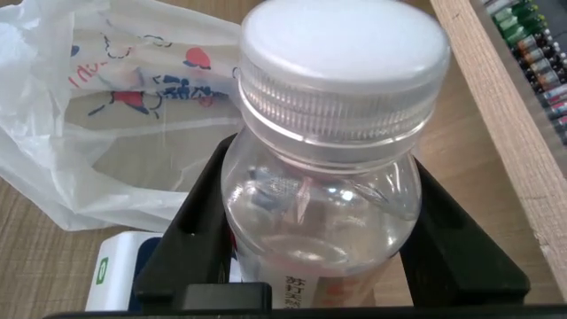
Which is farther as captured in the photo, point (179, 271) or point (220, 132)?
point (220, 132)

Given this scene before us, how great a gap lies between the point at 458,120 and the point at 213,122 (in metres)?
0.30

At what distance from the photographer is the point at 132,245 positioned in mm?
220

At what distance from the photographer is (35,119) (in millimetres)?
164

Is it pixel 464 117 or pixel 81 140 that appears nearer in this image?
pixel 81 140

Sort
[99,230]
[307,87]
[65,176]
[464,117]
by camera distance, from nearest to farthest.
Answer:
[307,87] < [65,176] < [99,230] < [464,117]

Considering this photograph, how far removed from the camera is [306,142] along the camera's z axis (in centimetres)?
6.3

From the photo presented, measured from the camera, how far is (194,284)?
0.07 metres

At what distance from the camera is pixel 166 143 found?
0.31m

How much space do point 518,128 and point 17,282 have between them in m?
0.35

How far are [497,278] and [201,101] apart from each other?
33.9 cm

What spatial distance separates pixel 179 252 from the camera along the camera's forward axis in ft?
0.25

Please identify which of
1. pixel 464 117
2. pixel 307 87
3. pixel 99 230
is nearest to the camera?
pixel 307 87

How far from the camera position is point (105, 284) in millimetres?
215

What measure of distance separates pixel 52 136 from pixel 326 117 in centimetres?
18.1

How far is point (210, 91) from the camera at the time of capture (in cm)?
35.4

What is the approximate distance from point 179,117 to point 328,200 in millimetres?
299

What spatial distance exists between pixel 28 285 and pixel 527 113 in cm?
35.6

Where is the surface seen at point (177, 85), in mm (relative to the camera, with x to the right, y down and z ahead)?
(-120, -83, 328)

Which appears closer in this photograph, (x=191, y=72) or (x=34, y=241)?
(x=34, y=241)

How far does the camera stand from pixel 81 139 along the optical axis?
0.25 metres

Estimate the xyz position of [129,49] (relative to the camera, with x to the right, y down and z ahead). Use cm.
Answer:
(-14.6, -10.3, 27.2)

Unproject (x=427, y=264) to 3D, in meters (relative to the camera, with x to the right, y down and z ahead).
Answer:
(0.040, 0.029, 0.079)
